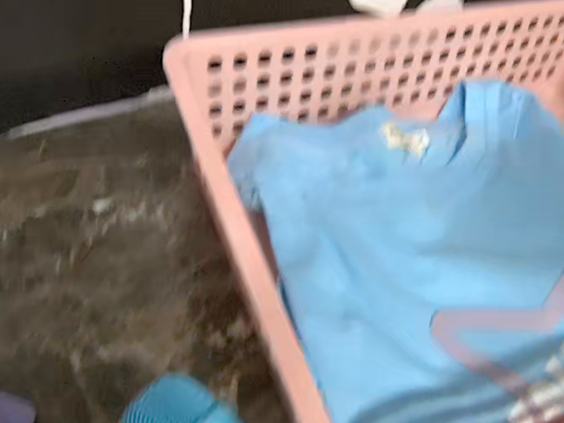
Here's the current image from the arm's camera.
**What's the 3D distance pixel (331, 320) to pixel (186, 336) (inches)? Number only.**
3.1

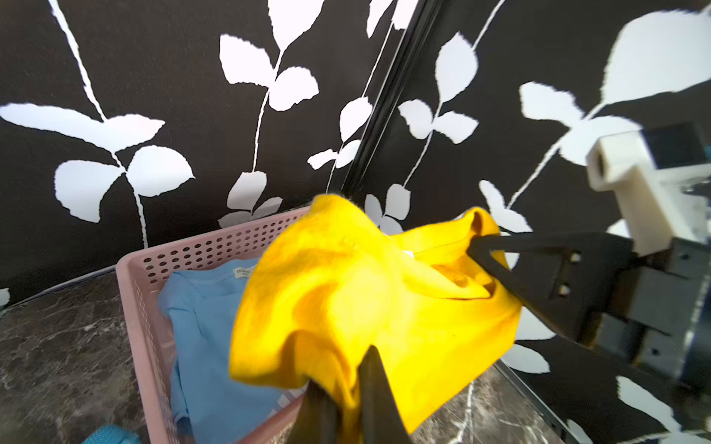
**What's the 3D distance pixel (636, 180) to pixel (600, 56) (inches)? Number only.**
12.4

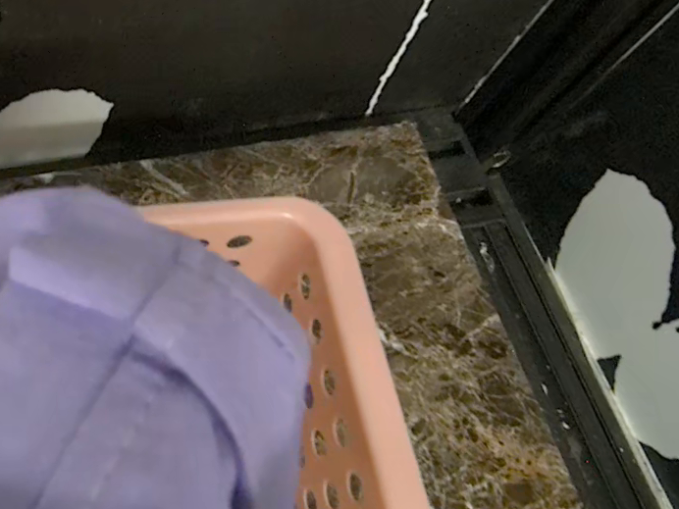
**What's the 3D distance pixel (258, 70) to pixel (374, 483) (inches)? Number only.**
7.3

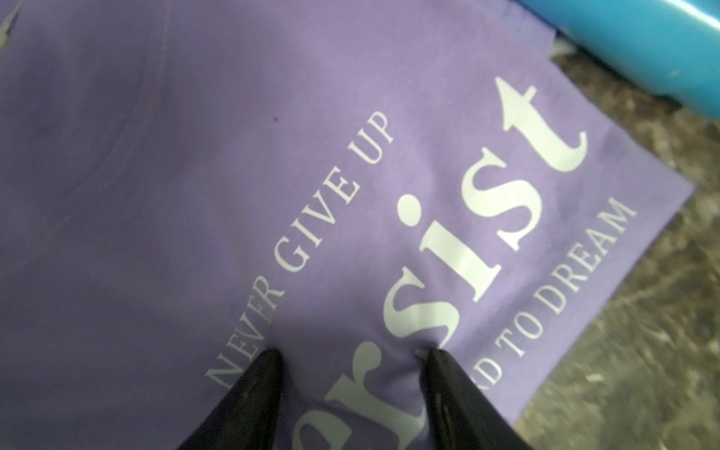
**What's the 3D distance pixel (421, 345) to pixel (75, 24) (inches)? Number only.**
6.9

